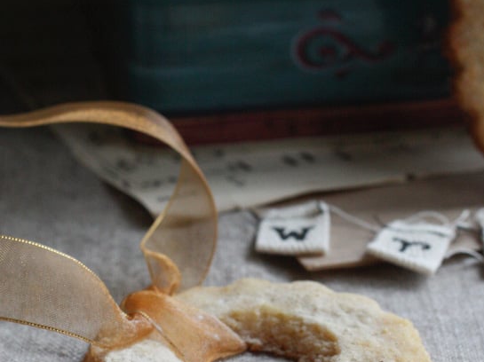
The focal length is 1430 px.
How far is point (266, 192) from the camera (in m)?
0.437
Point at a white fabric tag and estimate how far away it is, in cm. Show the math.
Position in the image: (413, 245)
Edge pixels: (368, 245), (448, 245)
Apparent size = 448 − 368 = 80 px
Real size ≈ 2.3 cm
Distance from the camera = focal length × real size ÷ apparent size = 1430 × 2.3 ÷ 80 = 41.1 cm
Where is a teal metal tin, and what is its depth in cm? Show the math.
Position in the image: (291, 27)
Edge pixels: (131, 40), (446, 13)
Apparent size = √((446 − 131)² + (40 − 13)²) = 316 px
Real size ≈ 10.1 cm
Distance from the camera = focal length × real size ÷ apparent size = 1430 × 10.1 ÷ 316 = 45.7 cm
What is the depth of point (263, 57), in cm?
46.0
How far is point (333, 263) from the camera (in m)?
0.395
